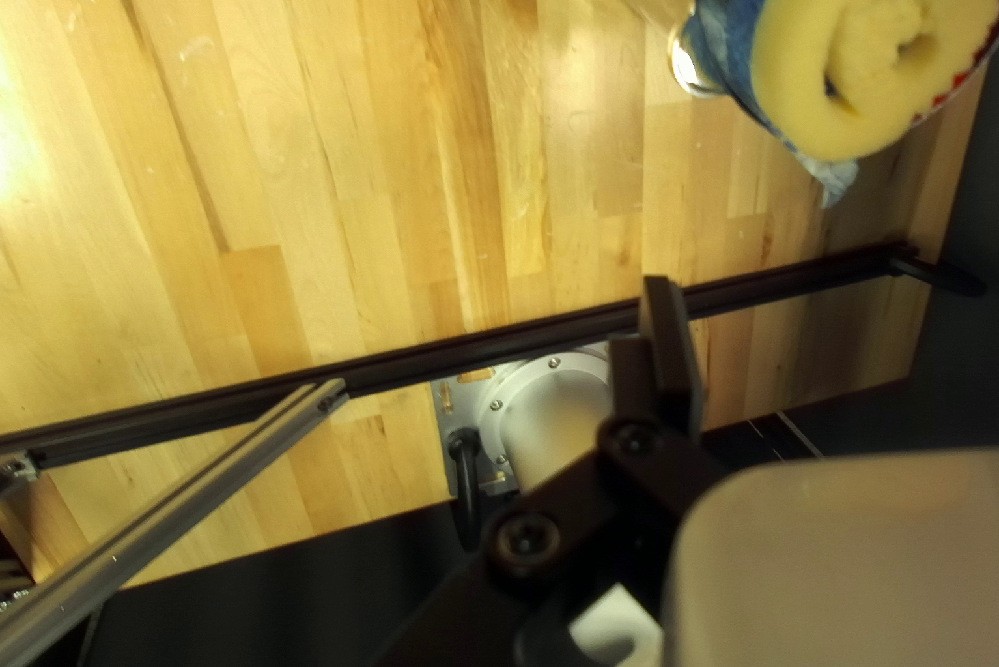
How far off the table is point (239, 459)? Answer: 79 mm
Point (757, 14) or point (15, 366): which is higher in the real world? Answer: Point (757, 14)
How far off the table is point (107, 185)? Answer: 0 mm
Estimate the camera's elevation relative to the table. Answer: 435 mm
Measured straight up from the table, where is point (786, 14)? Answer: 219 mm
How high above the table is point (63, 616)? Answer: 155 mm
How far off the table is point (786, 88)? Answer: 215 mm
